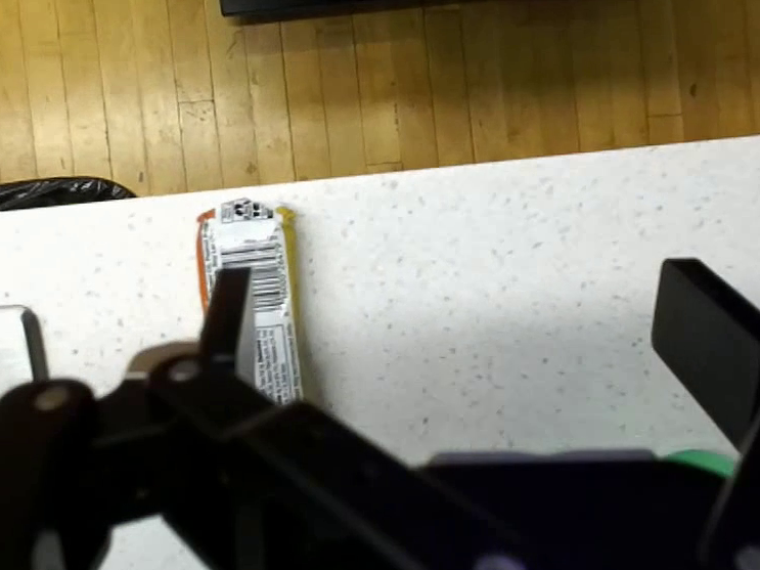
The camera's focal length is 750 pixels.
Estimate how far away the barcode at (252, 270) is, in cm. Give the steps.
Real size ≈ 2.8 cm
Opposite edges: (250, 244), (257, 310)
Size in the image = √((257 - 250)² + (310 - 244)²) = 66 px
Depth = focal length · real size / size in the image = 750 · 2.8 / 66 = 31.8 cm
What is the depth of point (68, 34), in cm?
118.6
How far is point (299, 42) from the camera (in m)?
1.20
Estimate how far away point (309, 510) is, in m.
0.08
